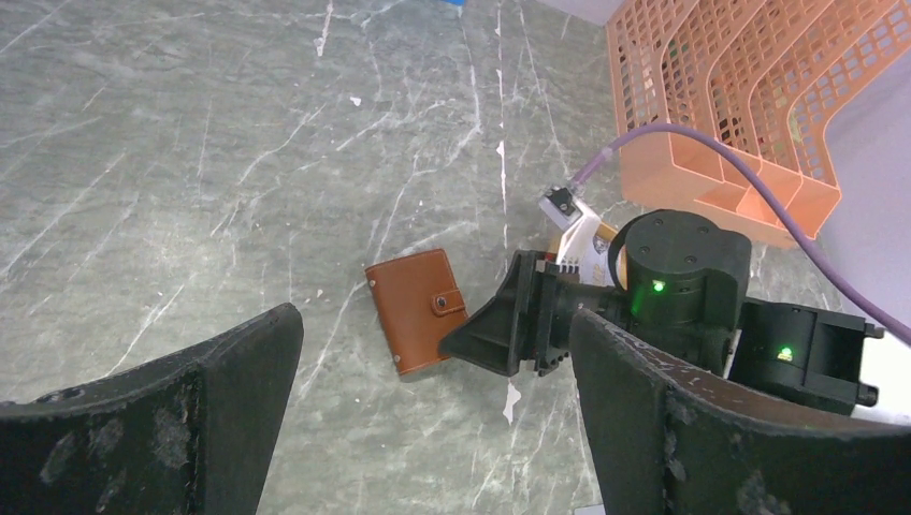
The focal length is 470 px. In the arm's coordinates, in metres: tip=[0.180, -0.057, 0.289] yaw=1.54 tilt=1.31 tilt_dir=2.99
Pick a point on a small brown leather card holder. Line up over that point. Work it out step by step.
Small brown leather card holder: pixel (416, 292)
Where the gripper would land: (312, 398)
Gap right in the picture ≈ 0.080 m
Gap up in the picture ≈ 0.099 m
Picture right, in the arm's axes = (cos(yaw), sin(yaw)) = (cos(1.54), sin(1.54)) = (0.031, 1.000)
Picture up, in the arm's axes = (-sin(yaw), cos(yaw)) = (-1.000, 0.031)
Move = gap right × picture right + gap up × picture up = 0.080 × (0.031, 1.000) + 0.099 × (-1.000, 0.031) = (-0.097, 0.083) m
Target = tip + move = (0.180, -0.057) + (-0.097, 0.083) = (0.083, 0.026) m
Length of the move = √((-0.097)² + 0.083²) = 0.128 m
Already lined up (within 0.02 m)? 0.128 ≥ 0.02, so no
